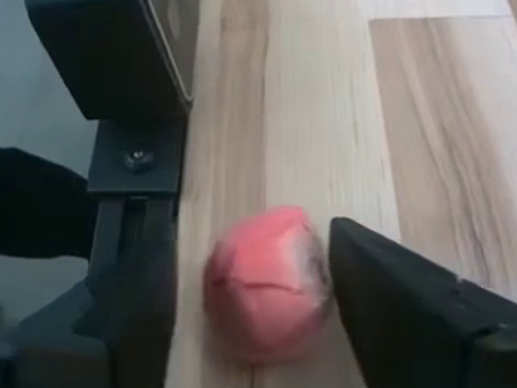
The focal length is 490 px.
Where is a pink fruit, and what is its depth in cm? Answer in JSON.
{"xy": [268, 294], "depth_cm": 9.6}
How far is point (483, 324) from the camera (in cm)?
6.0
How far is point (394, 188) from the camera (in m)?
0.123
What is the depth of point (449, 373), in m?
0.063
